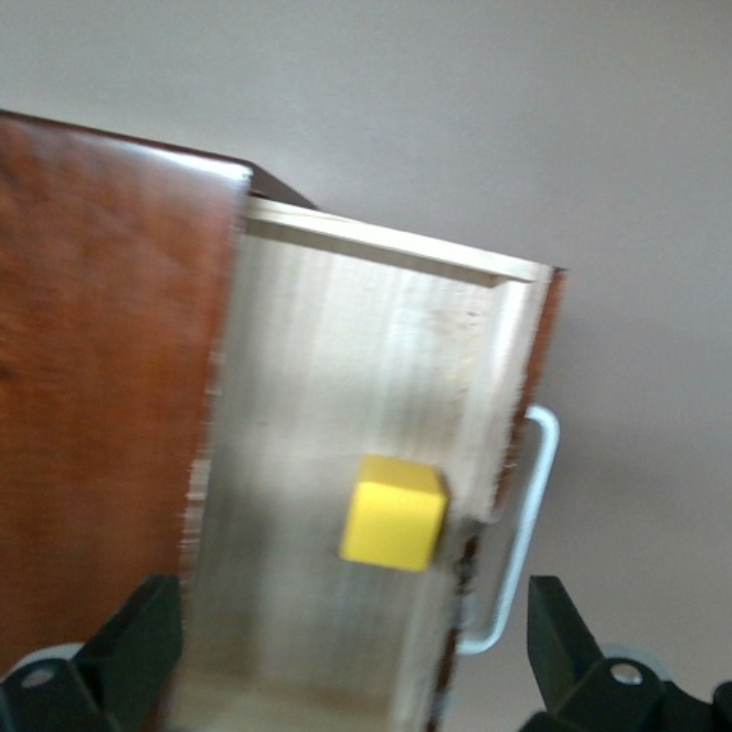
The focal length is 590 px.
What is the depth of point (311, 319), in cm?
36.1
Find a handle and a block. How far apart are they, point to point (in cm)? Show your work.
Handle: at (475, 641), depth ≈ 37.7 cm
Block: at (397, 511), depth ≈ 33.6 cm
Offset across the image ≈ 10.6 cm
Depth offset = 37.7 - 33.6 = 4.1 cm
Straight-line distance = √(offset across the image² + depth offset²) = √(10.6² + 4.1²) = 11.4 cm
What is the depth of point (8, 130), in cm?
25.7
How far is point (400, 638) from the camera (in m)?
0.41
